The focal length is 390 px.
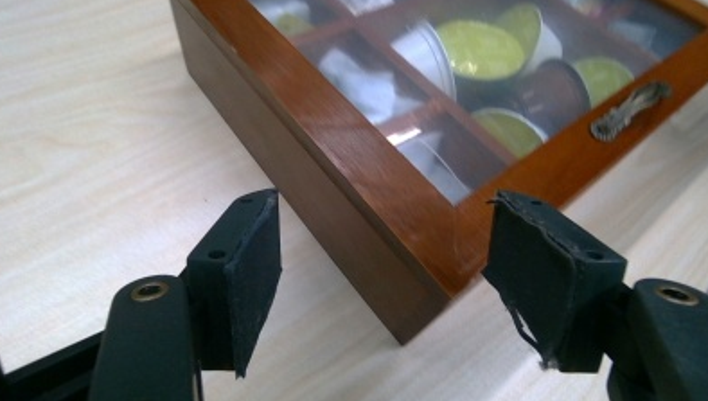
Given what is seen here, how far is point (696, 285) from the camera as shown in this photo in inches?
7.77

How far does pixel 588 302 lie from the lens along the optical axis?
0.231 ft

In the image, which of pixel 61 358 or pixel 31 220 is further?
pixel 31 220

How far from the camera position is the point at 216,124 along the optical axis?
0.687ft

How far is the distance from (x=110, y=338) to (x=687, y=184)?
30.1cm

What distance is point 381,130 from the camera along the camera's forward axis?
15.5cm

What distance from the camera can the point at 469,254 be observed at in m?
0.12

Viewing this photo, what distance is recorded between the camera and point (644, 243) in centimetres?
20.7

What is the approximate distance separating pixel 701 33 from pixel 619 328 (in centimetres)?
23.6

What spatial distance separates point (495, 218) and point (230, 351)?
0.221ft

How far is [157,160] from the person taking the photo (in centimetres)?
19.2

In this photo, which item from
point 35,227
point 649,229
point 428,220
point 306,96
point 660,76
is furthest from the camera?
point 649,229

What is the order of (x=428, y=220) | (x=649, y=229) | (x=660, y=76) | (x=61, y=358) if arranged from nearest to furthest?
(x=61, y=358) → (x=428, y=220) → (x=660, y=76) → (x=649, y=229)

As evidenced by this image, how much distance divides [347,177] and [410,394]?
8.9 cm

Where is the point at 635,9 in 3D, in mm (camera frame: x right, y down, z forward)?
(174, -118, 239)

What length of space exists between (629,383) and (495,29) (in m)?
0.20

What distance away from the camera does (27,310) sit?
0.15 meters

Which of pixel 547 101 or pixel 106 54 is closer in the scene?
pixel 547 101

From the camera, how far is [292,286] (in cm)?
16.7

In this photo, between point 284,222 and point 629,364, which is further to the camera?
point 284,222

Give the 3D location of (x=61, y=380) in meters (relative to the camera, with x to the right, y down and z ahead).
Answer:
(-0.046, 0.028, 0.061)

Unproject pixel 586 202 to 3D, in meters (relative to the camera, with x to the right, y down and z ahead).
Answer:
(0.130, 0.001, 0.217)
